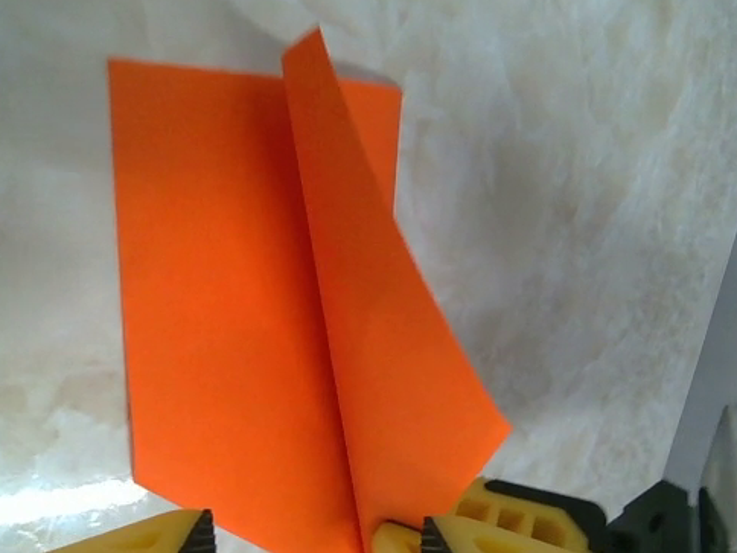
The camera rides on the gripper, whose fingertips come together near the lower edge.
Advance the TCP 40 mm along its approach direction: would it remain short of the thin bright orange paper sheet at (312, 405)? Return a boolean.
True
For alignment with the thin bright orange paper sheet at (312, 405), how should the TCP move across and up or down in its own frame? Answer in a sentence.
The gripper should go 2 mm to the left and 39 mm down.
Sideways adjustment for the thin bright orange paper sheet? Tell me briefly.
About 2 mm to the left, I think.
